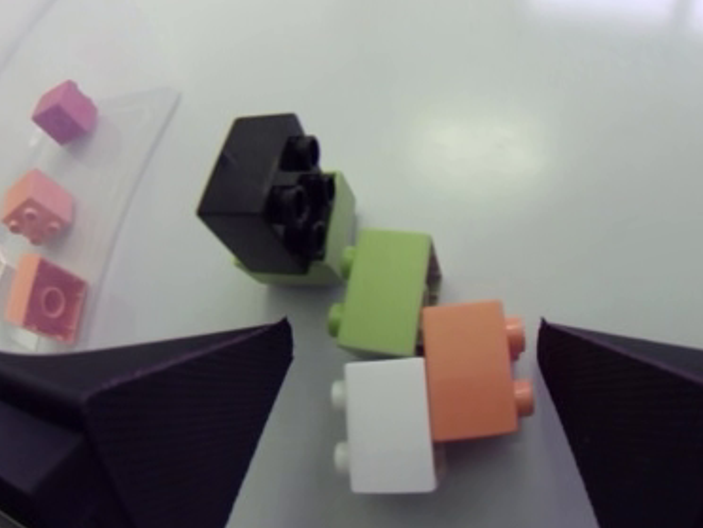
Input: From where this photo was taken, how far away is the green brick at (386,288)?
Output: 10.4 centimeters
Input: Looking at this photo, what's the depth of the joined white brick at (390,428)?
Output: 9.2 centimeters
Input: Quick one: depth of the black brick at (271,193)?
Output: 9.7 centimeters
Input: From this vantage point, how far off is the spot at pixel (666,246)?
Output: 11.4 centimeters
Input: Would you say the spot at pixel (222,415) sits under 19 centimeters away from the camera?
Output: Yes
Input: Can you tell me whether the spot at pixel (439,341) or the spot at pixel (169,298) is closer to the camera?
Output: The spot at pixel (439,341)
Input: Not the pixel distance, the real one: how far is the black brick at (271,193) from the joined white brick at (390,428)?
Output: 6.0 centimeters
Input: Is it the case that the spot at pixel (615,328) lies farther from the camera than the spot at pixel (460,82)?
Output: No
